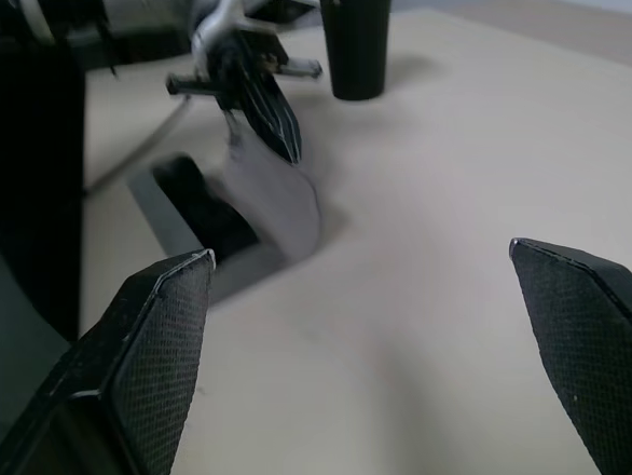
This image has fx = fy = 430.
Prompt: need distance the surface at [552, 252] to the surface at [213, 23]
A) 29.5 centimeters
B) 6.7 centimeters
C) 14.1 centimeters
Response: A)

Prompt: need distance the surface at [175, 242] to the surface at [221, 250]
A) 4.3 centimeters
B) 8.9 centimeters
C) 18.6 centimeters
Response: A)

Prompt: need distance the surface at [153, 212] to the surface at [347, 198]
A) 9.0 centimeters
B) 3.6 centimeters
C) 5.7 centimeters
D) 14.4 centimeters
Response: D)

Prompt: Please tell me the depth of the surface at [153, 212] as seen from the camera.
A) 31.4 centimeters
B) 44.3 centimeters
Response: A)

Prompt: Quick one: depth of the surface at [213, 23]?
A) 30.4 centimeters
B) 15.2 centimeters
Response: A)

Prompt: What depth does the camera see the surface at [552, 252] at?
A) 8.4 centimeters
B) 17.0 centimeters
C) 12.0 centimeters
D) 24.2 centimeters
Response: A)

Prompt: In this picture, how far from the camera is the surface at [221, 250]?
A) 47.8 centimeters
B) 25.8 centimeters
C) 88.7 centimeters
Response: B)

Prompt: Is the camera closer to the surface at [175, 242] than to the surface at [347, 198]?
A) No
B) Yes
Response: B)

